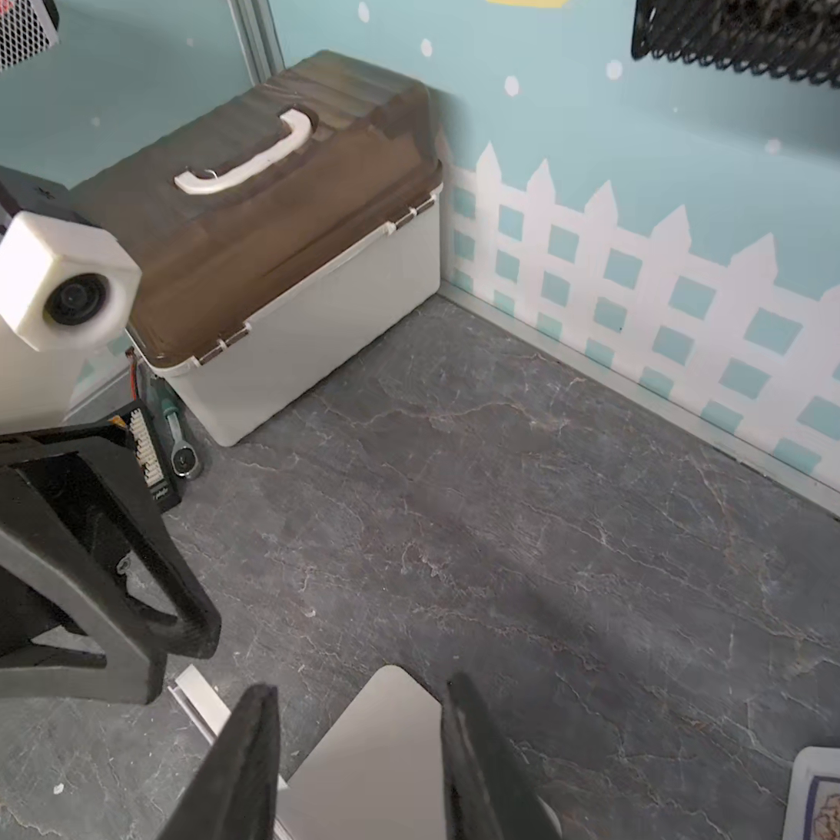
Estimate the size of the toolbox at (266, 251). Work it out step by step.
Physical size: about 31.8 cm
Edge pixels: (129, 328), (436, 158)
Size in the image = sqrt((436 - 129)^2 + (328 - 158)^2) = 351 px
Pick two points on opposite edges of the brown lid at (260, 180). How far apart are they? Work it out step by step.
Physical size: about 17.4 cm
Edge pixels: (220, 107), (311, 271)
Size in the image = sqrt((311 - 220)^2 + (271 - 107)^2) = 188 px
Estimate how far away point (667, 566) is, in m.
0.399
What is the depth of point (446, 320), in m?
0.589
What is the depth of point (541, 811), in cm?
6.7
